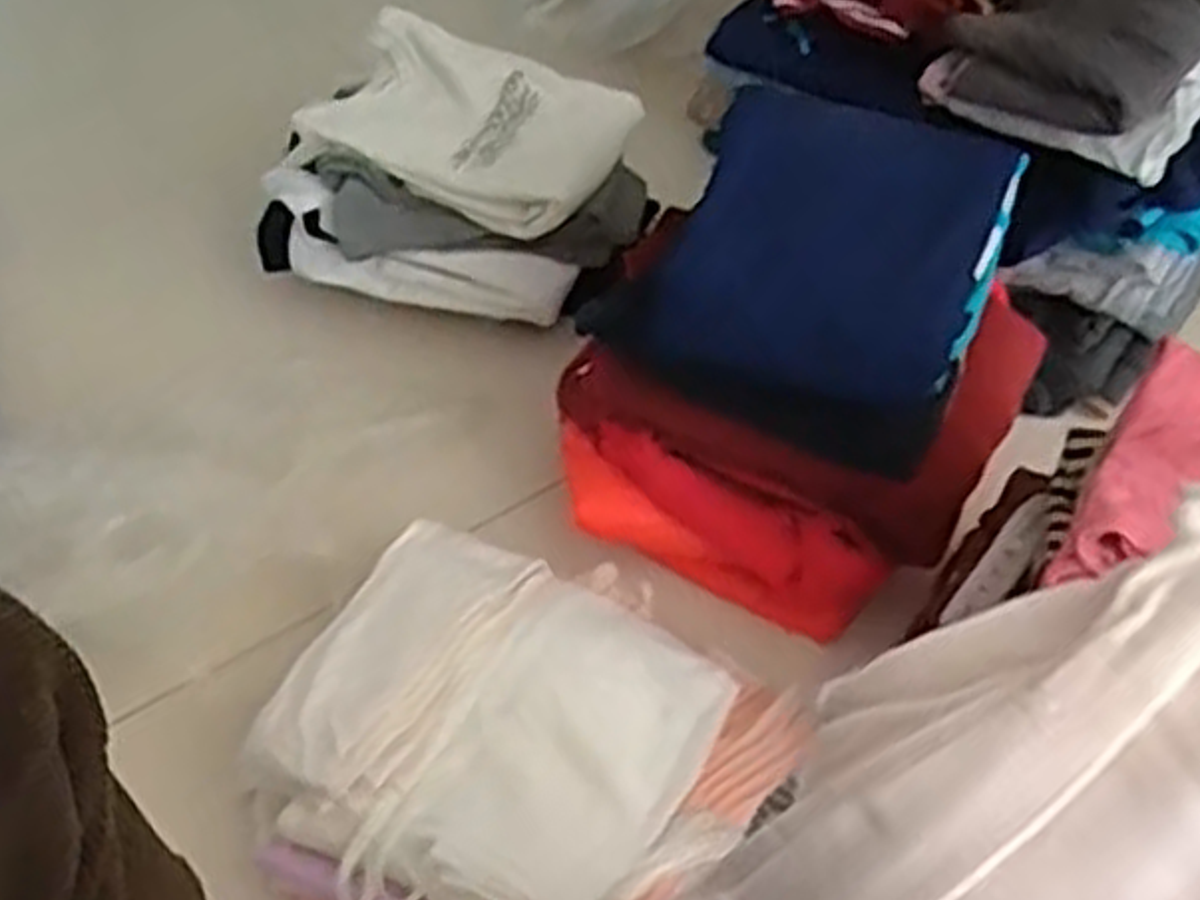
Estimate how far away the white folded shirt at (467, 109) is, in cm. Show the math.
Opposite edges: (305, 106), (583, 206)
True size ≈ 25.1 cm
Size in the image = √((583 - 305)² + (206 - 106)²) = 295 px
Focal length ≈ 1340 px
Depth = focal length × true size / size in the image = 1340 × 25.1 / 295 = 114.0 cm
